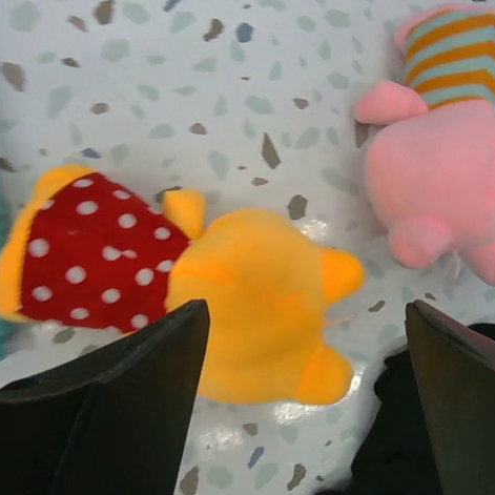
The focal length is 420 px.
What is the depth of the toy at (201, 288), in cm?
21.3
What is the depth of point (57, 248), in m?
0.196
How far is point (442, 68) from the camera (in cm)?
27.5
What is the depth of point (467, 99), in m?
0.266
